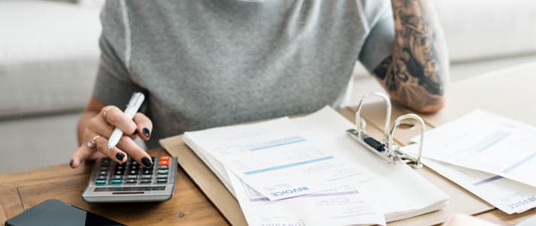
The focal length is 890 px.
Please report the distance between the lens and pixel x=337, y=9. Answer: about 1.38 meters
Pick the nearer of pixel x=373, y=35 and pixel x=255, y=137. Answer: pixel x=255, y=137
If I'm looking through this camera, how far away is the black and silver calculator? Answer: about 1.05 meters
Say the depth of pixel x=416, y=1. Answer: about 1.36 meters
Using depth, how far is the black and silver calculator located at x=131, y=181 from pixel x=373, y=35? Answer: about 0.52 meters
